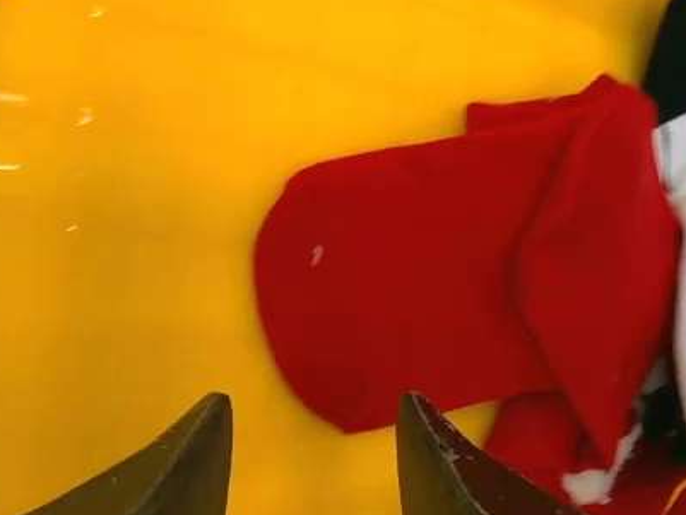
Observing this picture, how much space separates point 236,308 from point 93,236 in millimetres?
41

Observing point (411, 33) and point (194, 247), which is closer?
point (194, 247)

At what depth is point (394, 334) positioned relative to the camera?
0.616ft

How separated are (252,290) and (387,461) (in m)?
0.069

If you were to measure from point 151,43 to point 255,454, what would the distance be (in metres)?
0.110

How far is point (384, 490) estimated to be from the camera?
200mm

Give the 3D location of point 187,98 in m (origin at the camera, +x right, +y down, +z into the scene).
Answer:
(-0.039, -0.039, 0.170)

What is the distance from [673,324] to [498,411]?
0.206 feet

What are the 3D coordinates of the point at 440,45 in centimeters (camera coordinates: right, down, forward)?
(2.8, -6.1, 20.2)

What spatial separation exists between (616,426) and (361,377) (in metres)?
0.088

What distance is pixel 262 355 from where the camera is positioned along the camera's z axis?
18.1 cm

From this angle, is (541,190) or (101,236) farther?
(541,190)

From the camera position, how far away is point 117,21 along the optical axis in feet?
0.531

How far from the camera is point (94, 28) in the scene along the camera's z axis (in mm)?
160

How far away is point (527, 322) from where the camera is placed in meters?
0.193

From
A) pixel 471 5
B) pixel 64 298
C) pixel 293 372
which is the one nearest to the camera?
pixel 64 298

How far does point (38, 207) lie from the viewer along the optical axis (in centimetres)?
15.6

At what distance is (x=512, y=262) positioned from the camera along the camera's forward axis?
0.633ft

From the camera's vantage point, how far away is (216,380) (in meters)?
0.176

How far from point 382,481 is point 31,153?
13.3cm

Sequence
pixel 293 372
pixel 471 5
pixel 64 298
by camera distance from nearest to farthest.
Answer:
pixel 64 298
pixel 293 372
pixel 471 5

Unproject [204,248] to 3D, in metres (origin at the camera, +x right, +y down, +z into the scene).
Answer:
(-0.036, -0.002, 0.173)

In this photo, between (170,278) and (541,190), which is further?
(541,190)
